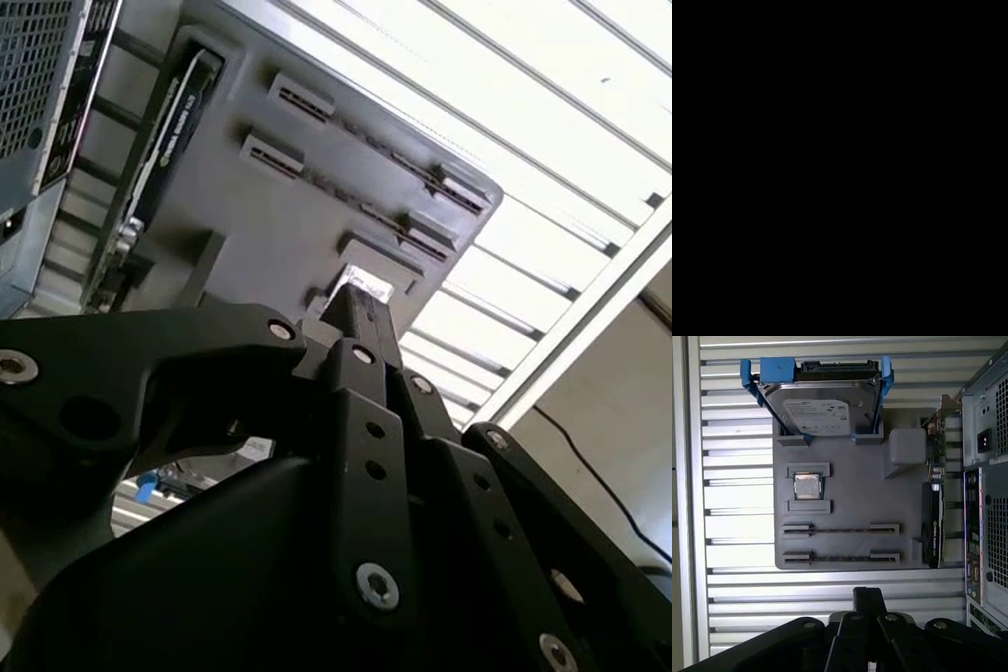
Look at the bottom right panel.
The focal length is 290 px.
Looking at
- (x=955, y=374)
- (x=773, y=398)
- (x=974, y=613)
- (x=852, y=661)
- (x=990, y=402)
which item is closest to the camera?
(x=852, y=661)

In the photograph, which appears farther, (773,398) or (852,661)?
(773,398)

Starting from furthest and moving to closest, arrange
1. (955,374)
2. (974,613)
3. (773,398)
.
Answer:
(955,374), (974,613), (773,398)

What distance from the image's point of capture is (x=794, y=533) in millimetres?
357

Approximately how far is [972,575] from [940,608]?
0.066 metres

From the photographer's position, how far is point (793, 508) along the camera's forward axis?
14.36 inches

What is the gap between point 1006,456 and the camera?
10.27 inches

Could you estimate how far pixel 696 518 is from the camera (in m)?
0.384

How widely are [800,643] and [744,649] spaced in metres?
0.019

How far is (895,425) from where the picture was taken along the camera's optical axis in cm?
36.7

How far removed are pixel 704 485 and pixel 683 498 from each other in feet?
0.109

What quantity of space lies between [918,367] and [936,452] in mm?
144

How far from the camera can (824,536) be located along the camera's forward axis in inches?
14.53

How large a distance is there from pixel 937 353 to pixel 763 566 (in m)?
0.360

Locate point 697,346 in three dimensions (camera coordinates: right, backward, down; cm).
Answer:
(-19.0, -38.4, -21.0)

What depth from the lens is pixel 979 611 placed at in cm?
32.4

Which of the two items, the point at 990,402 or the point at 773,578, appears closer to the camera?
the point at 990,402

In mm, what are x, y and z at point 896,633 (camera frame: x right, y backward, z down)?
(19, -96, 44)

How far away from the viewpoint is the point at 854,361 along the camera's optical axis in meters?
0.376

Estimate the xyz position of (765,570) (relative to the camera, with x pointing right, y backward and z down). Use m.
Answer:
(-0.099, -0.381, 0.088)

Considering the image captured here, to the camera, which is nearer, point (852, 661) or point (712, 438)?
point (852, 661)

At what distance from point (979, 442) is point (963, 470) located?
1.70 inches

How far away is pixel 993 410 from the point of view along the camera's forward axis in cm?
31.2
